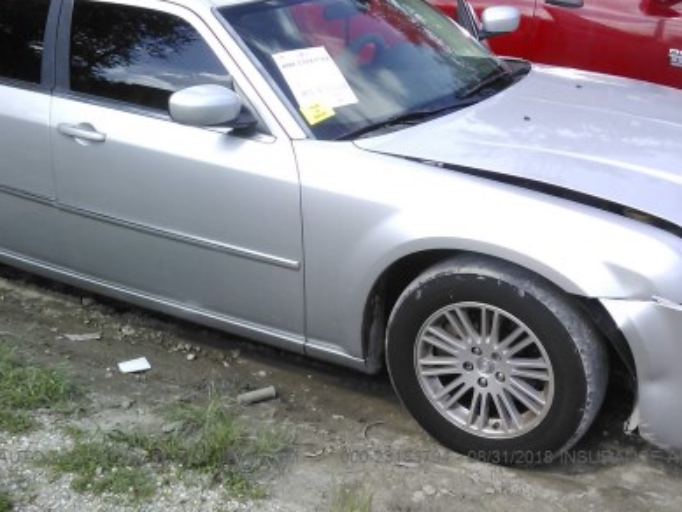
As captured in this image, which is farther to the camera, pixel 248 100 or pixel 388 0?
pixel 388 0

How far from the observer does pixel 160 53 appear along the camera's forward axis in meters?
4.20

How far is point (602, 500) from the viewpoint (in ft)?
11.6

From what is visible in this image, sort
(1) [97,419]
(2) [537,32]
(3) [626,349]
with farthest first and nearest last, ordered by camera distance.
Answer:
(2) [537,32], (1) [97,419], (3) [626,349]

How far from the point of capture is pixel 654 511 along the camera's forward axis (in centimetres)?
348

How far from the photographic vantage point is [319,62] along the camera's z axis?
4048 mm

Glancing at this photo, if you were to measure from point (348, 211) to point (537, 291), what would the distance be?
762 mm

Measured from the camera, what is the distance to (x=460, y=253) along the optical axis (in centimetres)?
357

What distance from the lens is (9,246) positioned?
4834 mm

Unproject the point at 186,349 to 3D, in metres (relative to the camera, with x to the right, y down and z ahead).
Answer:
(-0.72, 0.44, 4.66)

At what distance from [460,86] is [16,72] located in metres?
2.04

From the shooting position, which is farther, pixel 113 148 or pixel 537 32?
pixel 537 32

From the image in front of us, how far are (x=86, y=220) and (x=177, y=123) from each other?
73cm

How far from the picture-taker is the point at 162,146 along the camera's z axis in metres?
4.06

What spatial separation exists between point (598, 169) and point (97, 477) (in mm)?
2121

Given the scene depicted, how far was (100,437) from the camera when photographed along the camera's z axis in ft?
12.5

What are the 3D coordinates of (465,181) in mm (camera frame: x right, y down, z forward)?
(443, -266, 3556)

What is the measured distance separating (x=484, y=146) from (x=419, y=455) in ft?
3.93

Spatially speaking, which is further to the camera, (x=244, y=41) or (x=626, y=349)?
(x=244, y=41)

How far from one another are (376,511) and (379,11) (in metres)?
2.28

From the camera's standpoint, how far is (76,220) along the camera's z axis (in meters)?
4.44

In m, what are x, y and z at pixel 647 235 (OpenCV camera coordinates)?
(1.01, -0.07, 3.28)

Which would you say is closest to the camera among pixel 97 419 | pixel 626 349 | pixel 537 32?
pixel 626 349
